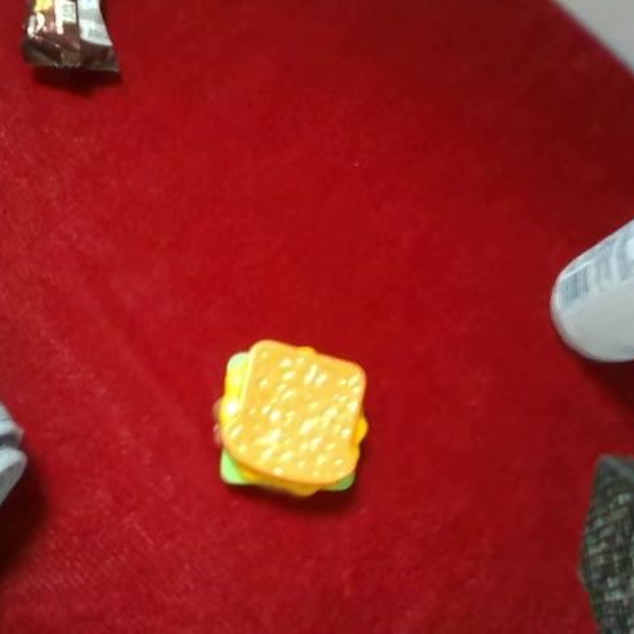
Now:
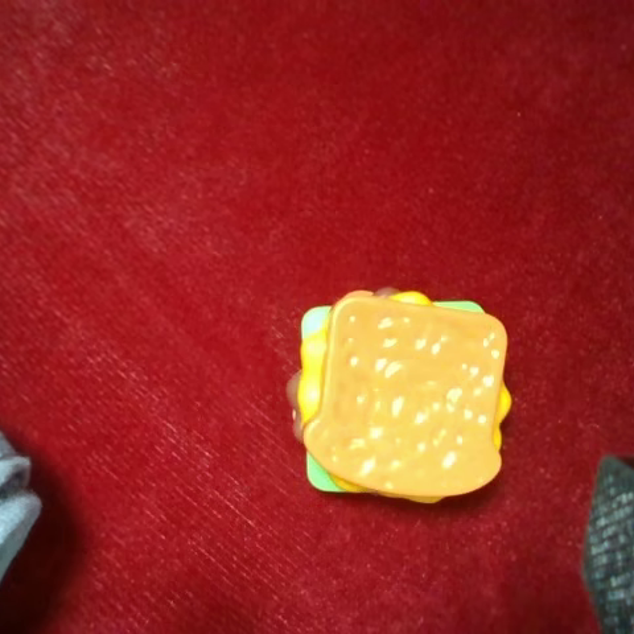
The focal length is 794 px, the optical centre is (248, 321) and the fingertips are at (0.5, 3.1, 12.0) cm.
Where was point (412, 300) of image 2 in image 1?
[305, 351]
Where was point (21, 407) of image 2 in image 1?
[14, 405]
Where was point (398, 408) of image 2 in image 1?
[289, 419]
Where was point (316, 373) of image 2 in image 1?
[235, 392]
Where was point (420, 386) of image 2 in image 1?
[306, 406]
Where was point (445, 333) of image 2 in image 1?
[325, 372]
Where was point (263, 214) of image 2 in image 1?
[209, 292]
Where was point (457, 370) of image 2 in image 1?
[331, 398]
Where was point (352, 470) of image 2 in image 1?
[254, 458]
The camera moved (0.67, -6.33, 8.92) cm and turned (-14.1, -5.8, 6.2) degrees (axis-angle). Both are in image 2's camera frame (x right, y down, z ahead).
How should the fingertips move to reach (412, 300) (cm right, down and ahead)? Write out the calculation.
Match in image 1: (305, 351)
Lens distortion: small
Without the rotation = (305, 351) rotated by (14.1, 5.8, -6.2) degrees = (381, 141)
Disparity in y = 141 - 300 = -159 px
Pixels from centre = 141 - 321 = -180 px
Depth = (focal length * move down - pixels from centre * move ahead) / disparity = (794 * (-6.33) - (-180) * 8.92) / (-159) = (-5026.02 - (-1605.6)) / (-159) = -3420.42 / (-159) = 21.5 cm
Right of the camera = (x - centre x) * depth / focal length = (412 - 248) * 21.5 / 794 = 4.4 cm
Down from the camera = (y - centre y) * depth / focal length = (300 - 321) * 21.5 / 794 = -0.6 cm
From the fingertips = (right, down, depth) - fingertips = (4.4, -0.6, 21.5) - (0.5, 3.1, 12.0) = (3.9, -3.7, 9.5) cm
Between the fingers? no
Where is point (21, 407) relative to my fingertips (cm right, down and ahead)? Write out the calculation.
Match in image 1: (14, 405)
Lens distortion: small
Without the rotation = (14, 405) rotated by (14.1, 5.8, -6.2) degrees = (99, 229)
Disparity in y = 229 - 407 = -178 px
Pixels from centre = 229 - 321 = -92 px
Depth = (focal length * move down - pixels from centre * move ahead) / disparity = (794 * (-6.33) - (-92) * 8.92) / (-178) = (-5026.02 - (-820.64)) / (-178) = -4205.38 / (-178) = 23.6 cm
Right of the camera = (x - centre x) * depth / focal length = (21 - 248) * 23.6 / 794 = -6.7 cm
Down from the camera = (y - centre y) * depth / focal length = (407 - 321) * 23.6 / 794 = 2.6 cm
From the fingertips = (right, down, depth) - fingertips = (-6.7, 2.6, 23.6) - (0.5, 3.1, 12.0) = (-7.2, -0.5, 11.6) cm
Between the fingers? no
